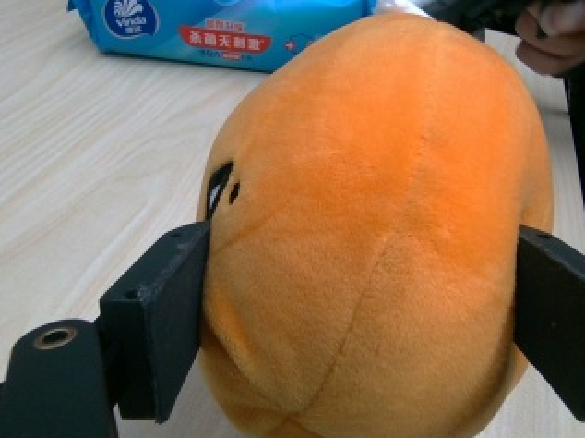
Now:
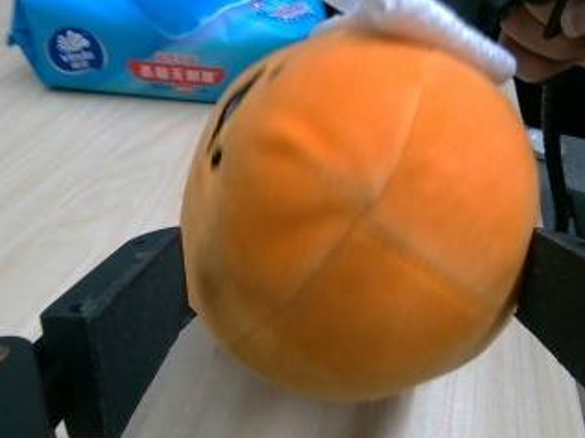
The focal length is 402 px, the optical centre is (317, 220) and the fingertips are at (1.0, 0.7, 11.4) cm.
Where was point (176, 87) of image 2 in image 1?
[223, 54]
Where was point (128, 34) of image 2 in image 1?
[180, 0]
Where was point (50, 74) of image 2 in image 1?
[105, 39]
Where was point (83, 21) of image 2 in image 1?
out of view
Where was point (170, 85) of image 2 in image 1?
[217, 52]
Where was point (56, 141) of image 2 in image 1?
[111, 102]
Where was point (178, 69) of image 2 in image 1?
[225, 36]
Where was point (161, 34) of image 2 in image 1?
[212, 0]
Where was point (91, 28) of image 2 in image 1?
out of view
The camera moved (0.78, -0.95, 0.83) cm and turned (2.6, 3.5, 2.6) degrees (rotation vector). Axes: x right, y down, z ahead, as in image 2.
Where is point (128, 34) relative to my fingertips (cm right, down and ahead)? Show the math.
In image 1: (180, 0)
Lens distortion: small
Without the rotation = (180, 0) rotated by (-2.6, -3.5, -2.6) degrees = (146, 25)
Parallax in x = 146 − 128 = 18 px
Pixels from centre = 146 − 317 = -171 px
Depth = (focal length × move right − pixels from centre × move ahead) ÷ parallax = (402 × 0.78 − (-171) × 0.83) ÷ 18 = (313.56 − (-141.93)) ÷ 18 = 455.49 ÷ 18 = 25.3 cm
Right of the camera = (x − centre x) × depth ÷ focal length = (128 − 317) × 25.3 ÷ 402 = -11.9 cm
Down from the camera = (y − centre y) × depth ÷ focal length = (34 − 220) × 25.3 ÷ 402 = -11.7 cm
From the fingertips = (right, down, depth) − fingertips = (-11.9, -11.7, 25.3) − (1.0, 0.7, 11.4) = (-12.9, -12.4, 13.9) cm
Between the fingers? no
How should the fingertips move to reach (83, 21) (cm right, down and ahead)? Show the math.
In image 1: out of view, so can't triangulate
Depth ≈ 24.1 cm
Right of the camera ≈ -14.2 cm
Down from the camera ≈ -12.1 cm
From the fingertips = (right, down, depth) − fingertips = (-14.2, -12.1, 24.1) − (1.0, 0.7, 11.4) = (-15.2, -12.8, 12.7) cm
Between the fingers? no
